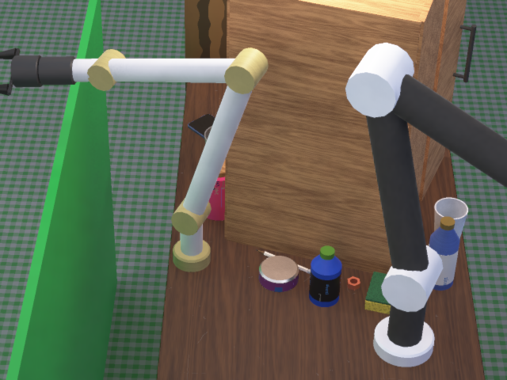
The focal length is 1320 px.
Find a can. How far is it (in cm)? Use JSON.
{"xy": [278, 274], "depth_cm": 280.0}
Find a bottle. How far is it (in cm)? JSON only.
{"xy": [446, 250], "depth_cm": 275.1}
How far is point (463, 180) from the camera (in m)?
4.433
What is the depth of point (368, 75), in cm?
226.8
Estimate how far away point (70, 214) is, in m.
2.956
